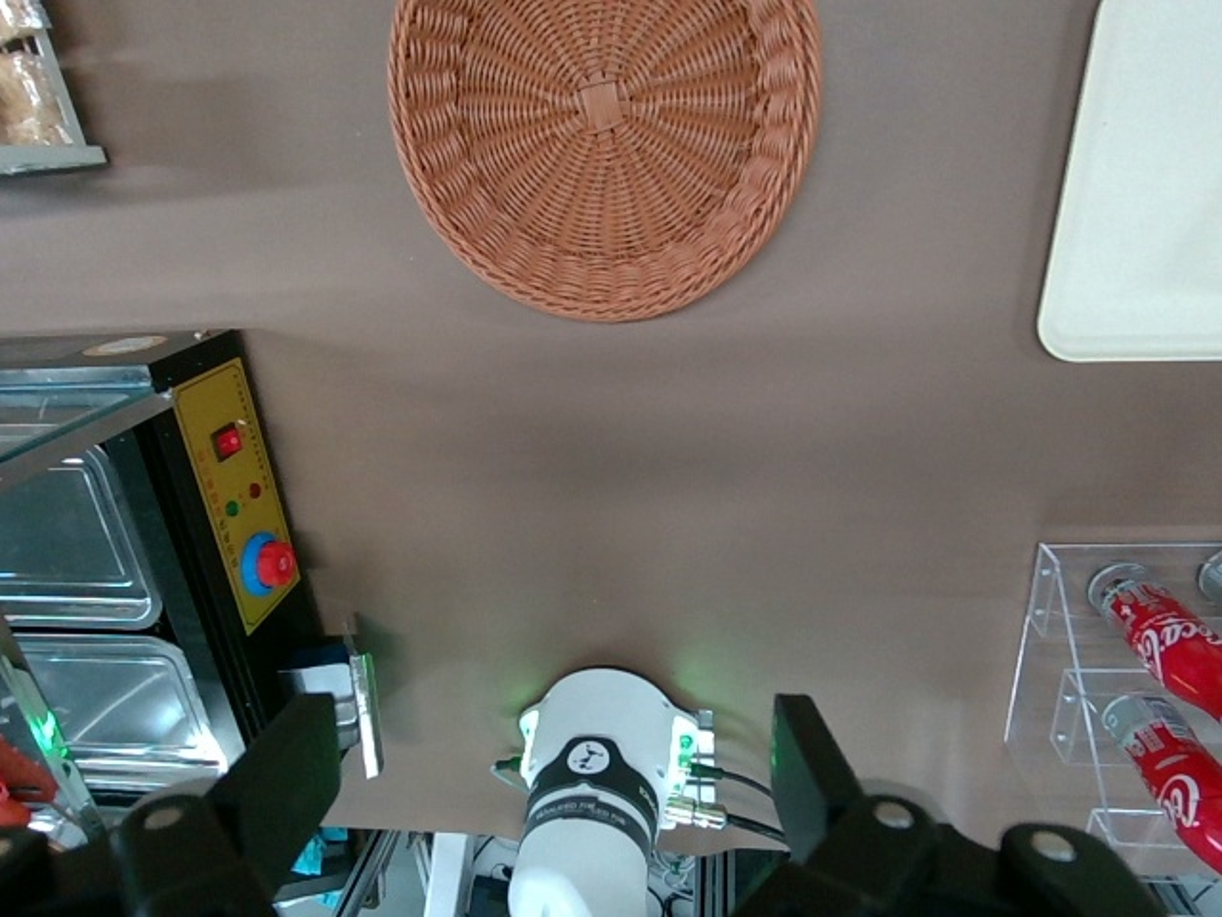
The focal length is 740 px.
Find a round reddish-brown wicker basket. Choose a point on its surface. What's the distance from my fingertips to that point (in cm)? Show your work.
Where the fingertips would meet: at (561, 706), depth ~ 16.3 cm
Round reddish-brown wicker basket: at (604, 153), depth ~ 55.3 cm
Forward = object depth - fingertip depth = 55.3 - 16.3 = 39.0 cm
Right of the fingertips ~ 0.3 cm
Down from the fingertips ~ -28.8 cm
Straight-line distance = sqrt(forward**2 + right**2 + down**2) = sqrt(39.0**2 + 0.3**2 + (-28.8)**2) = 48.5 cm
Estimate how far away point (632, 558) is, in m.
0.702
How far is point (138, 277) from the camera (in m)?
0.648
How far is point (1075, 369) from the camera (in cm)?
57.6
